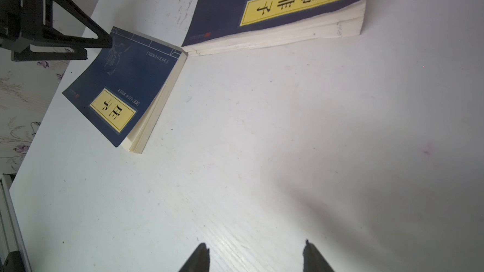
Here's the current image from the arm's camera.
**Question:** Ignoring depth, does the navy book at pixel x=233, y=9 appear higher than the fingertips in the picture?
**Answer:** Yes.

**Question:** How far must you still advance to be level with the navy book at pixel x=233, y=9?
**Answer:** About 178mm along the axis.

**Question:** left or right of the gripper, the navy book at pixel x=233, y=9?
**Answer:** Easy: left.

